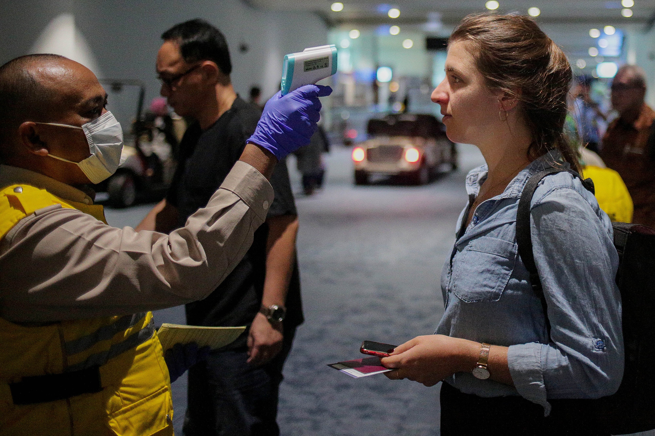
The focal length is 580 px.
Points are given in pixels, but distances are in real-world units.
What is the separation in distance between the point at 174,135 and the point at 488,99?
8810 mm

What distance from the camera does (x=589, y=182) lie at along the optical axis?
4.27 ft

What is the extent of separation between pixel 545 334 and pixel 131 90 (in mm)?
9332

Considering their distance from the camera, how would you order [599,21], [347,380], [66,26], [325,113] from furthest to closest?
[325,113]
[599,21]
[66,26]
[347,380]

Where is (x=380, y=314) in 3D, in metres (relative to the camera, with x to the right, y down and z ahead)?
(0.41, 0.75, 4.57)

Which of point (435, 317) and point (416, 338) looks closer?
point (416, 338)

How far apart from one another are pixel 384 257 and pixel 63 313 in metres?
5.36

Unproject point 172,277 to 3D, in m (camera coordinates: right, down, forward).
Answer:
(-0.29, 0.11, 1.10)

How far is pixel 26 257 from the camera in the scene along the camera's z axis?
1056mm

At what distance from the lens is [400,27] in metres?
20.8

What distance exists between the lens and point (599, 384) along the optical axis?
3.86 ft

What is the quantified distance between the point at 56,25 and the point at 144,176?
3.52 meters

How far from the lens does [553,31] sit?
2130 cm

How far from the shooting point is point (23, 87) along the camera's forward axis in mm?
1148

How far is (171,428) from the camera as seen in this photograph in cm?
133

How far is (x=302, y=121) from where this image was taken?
53.2 inches

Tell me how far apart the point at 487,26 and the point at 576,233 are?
1.72 feet

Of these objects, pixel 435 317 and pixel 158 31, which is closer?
pixel 435 317

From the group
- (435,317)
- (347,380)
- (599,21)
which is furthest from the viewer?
(599,21)

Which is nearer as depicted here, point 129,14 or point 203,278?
point 203,278

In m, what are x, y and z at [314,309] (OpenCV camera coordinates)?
(-0.10, 0.74, 4.72)

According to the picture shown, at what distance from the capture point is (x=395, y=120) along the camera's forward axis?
12789 mm

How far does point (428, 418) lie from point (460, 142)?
2.08 m
